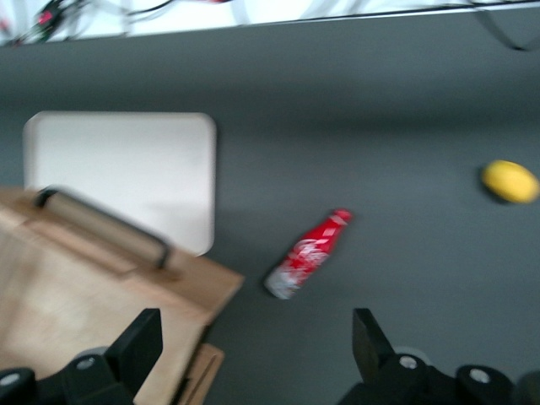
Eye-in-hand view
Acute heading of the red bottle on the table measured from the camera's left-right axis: 50°
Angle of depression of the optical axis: 83°
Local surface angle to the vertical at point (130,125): 90°
